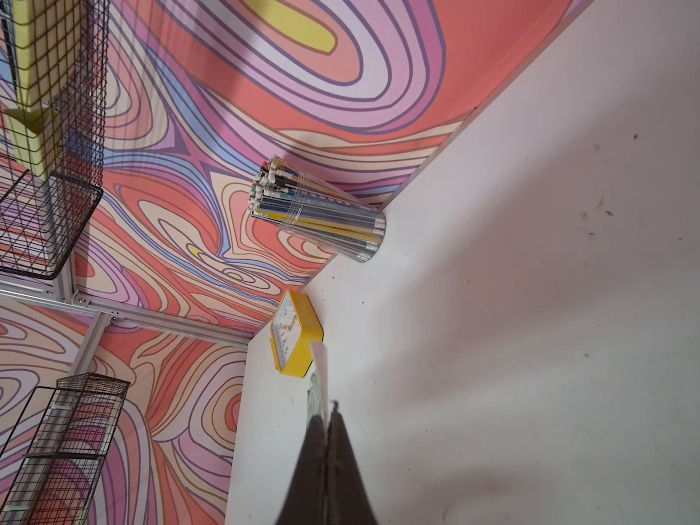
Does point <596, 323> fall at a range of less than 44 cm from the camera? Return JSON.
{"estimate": true}
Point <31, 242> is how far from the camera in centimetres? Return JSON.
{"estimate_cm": 51.1}
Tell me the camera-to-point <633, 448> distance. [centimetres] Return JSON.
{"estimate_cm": 18.5}
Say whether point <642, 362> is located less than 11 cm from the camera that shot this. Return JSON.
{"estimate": false}
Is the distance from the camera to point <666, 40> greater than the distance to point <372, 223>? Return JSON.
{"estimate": false}
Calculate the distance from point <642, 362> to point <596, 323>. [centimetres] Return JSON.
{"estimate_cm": 3.0}
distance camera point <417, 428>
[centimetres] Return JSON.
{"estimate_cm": 30.6}
